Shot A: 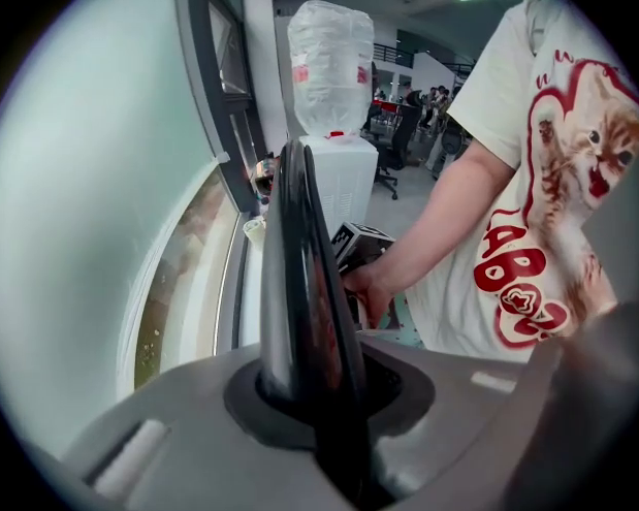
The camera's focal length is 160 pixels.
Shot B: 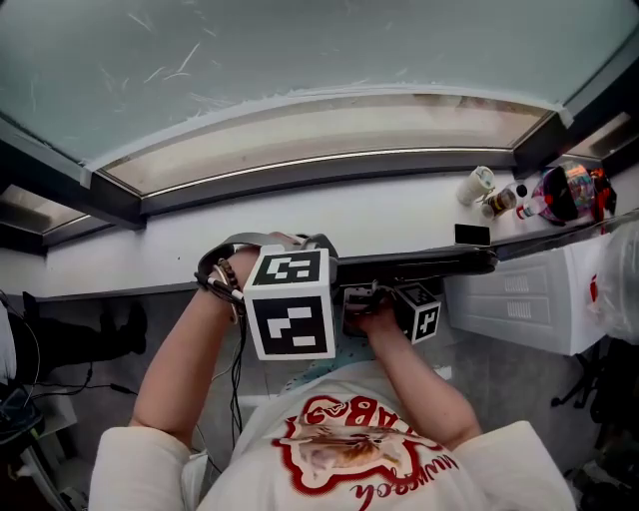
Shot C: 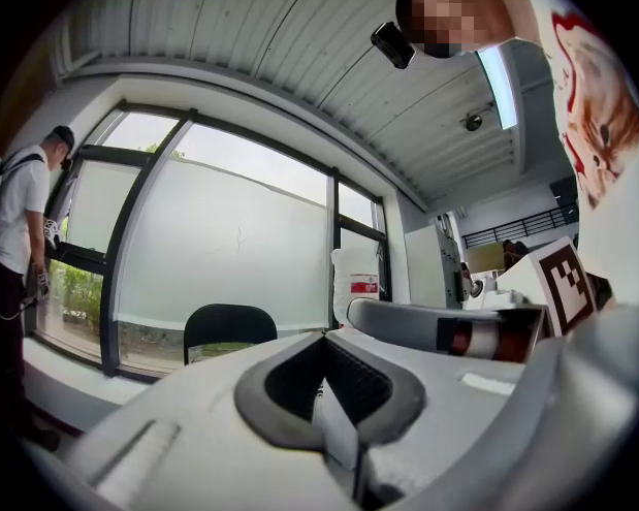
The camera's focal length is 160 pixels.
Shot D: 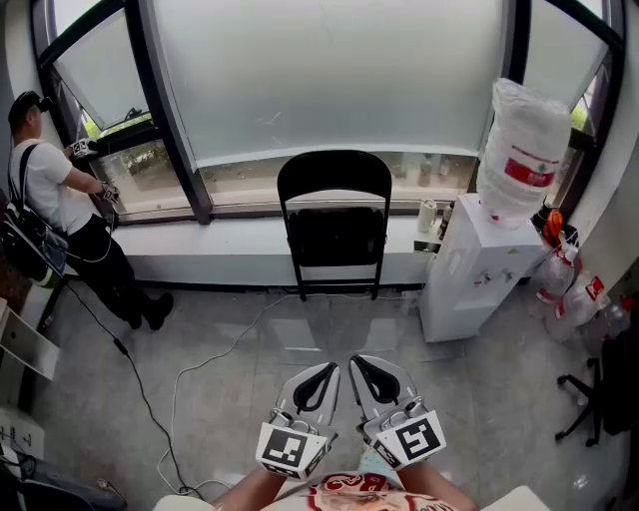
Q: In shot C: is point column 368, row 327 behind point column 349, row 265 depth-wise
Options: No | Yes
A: No
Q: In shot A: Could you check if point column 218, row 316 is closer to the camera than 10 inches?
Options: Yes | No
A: No
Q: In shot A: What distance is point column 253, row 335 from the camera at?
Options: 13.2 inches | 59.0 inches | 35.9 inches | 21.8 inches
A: 21.8 inches
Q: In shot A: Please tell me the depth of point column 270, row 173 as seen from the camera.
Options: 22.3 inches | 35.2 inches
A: 35.2 inches
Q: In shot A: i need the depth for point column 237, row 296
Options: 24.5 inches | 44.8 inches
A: 24.5 inches
